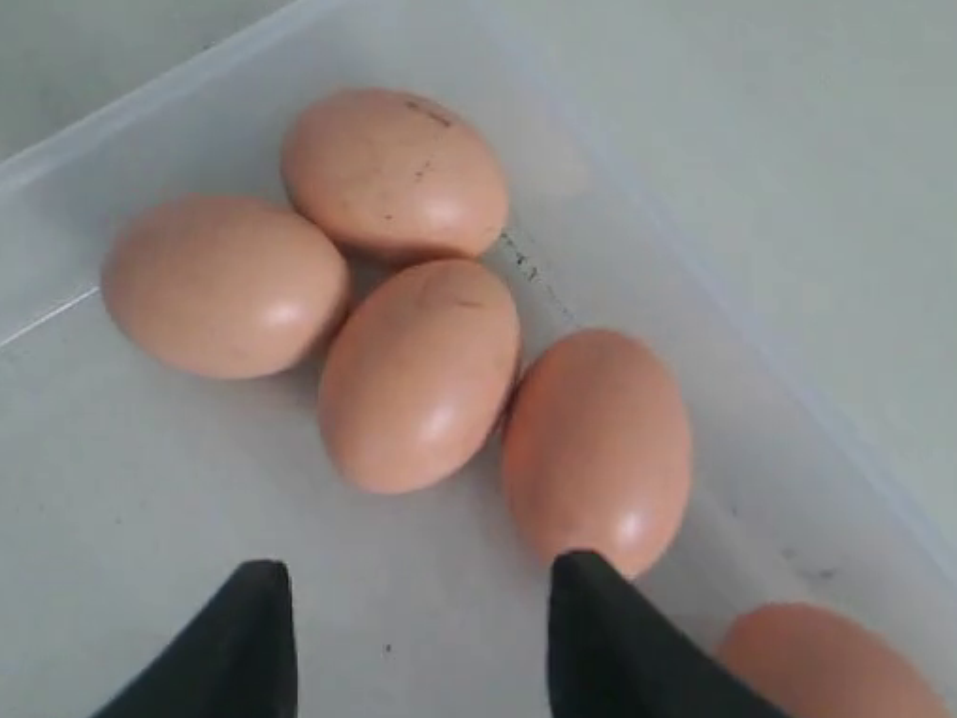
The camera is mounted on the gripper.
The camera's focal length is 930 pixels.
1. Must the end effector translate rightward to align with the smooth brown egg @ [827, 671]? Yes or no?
yes
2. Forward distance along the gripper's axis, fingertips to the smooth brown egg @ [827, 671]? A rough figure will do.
about 5 cm
